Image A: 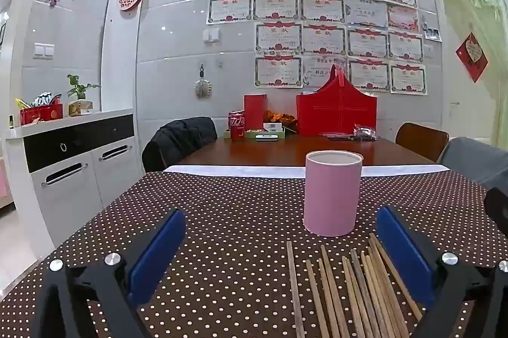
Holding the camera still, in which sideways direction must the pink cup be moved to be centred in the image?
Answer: Left.
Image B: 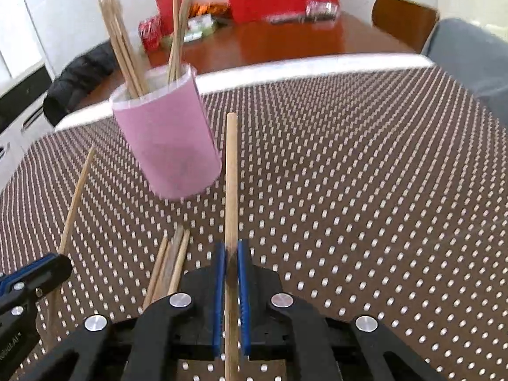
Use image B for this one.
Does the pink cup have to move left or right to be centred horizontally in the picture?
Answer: Right.
